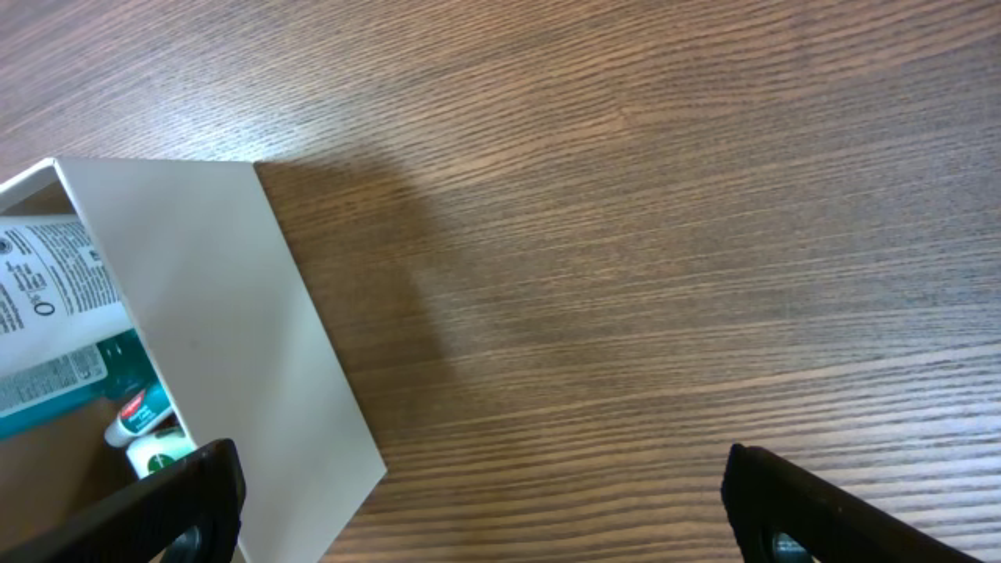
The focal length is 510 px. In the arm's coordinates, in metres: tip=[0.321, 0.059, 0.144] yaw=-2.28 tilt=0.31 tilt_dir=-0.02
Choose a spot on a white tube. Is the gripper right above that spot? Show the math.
White tube: pixel (64, 313)
Spot straight below the gripper: (561, 292)
Error right in the image ~ -0.173 m
Error up in the image ~ 0.004 m
Image right, in the arm's axes = (cos(yaw), sin(yaw)) = (cos(-2.28), sin(-2.28)) = (-0.651, -0.759)
Image up, in the arm's axes = (-sin(yaw), cos(yaw)) = (0.759, -0.651)
Move = error right * image right + error up * image up = -0.173 * (-0.651, -0.759) + 0.004 * (0.759, -0.651) = (0.116, 0.129) m
Target = tip + move = (0.321, 0.059) + (0.116, 0.129) = (0.437, 0.188) m
Distance to move = sqrt(0.116**2 + 0.129**2) = 0.173 m
Lined up (within 0.02 m)? 0.173 >= 0.02, so no
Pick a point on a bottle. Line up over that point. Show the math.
Bottle: pixel (105, 369)
Spot straight below the gripper: (561, 292)
Error right in the image ~ -0.232 m
Error up in the image ~ -0.045 m
Image right, in the arm's axes = (cos(yaw), sin(yaw)) = (cos(-2.28), sin(-2.28)) = (-0.651, -0.759)
Image up, in the arm's axes = (-sin(yaw), cos(yaw)) = (0.759, -0.651)
Move = error right * image right + error up * image up = -0.232 * (-0.651, -0.759) + (-0.045) * (0.759, -0.651) = (0.117, 0.205) m
Target = tip + move = (0.321, 0.059) + (0.117, 0.205) = (0.438, 0.264) m
Distance to move = sqrt(0.117**2 + 0.205**2) = 0.236 m
Already lined up (within 0.02 m)? 0.236 >= 0.02, so no
